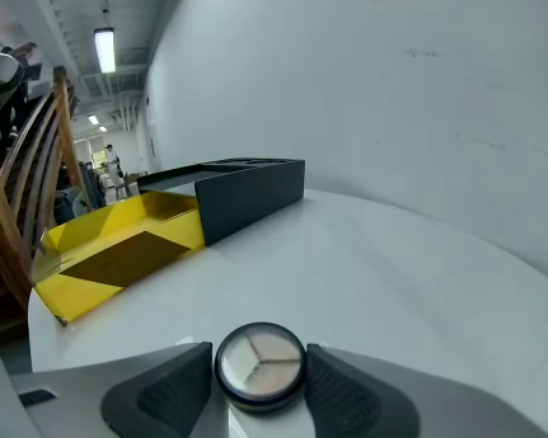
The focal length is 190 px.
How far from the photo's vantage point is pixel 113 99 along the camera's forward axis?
2796mm

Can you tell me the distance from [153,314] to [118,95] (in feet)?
15.14

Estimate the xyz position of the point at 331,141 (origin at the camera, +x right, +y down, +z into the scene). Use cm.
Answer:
(14.4, -19.8, 47.3)

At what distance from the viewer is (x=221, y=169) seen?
14.81 inches

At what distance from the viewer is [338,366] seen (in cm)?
5.9

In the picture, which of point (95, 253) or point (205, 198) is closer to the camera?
point (95, 253)

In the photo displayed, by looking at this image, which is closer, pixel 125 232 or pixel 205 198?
pixel 205 198

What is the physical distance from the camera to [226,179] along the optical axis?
229mm

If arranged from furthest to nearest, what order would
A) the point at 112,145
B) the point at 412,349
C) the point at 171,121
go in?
1. the point at 112,145
2. the point at 171,121
3. the point at 412,349

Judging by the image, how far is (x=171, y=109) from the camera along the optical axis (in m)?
1.56

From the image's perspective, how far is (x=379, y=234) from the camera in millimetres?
248

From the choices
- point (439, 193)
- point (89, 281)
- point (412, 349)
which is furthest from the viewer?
point (439, 193)

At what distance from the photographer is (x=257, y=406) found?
7.1 cm

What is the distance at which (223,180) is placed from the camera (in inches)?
8.84

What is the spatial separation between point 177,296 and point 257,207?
0.17m

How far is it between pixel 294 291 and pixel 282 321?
33 mm

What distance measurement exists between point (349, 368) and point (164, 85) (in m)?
2.35

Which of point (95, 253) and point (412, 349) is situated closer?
point (412, 349)

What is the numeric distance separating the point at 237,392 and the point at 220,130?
1.03m

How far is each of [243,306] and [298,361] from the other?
0.213 feet

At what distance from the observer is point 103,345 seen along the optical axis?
0.09m

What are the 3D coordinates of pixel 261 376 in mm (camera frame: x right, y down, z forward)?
(-5, 77, 75)

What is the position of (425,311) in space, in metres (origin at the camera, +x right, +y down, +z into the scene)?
(0.125, 0.071, 0.123)
